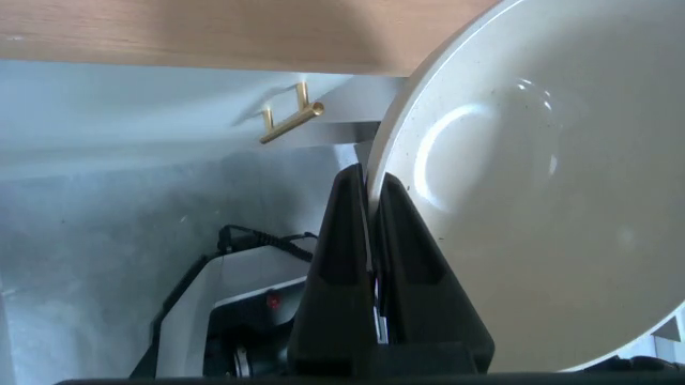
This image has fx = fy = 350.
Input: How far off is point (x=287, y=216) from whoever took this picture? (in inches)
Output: Roughly 40 in
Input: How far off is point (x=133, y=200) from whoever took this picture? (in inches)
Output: Roughly 32 in
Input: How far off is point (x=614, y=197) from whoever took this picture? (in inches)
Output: Roughly 7 in
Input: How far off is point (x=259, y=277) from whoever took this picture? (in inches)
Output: Roughly 31 in
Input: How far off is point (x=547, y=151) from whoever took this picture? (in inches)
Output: Roughly 7 in
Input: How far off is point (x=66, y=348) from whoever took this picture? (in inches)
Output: Roughly 30 in
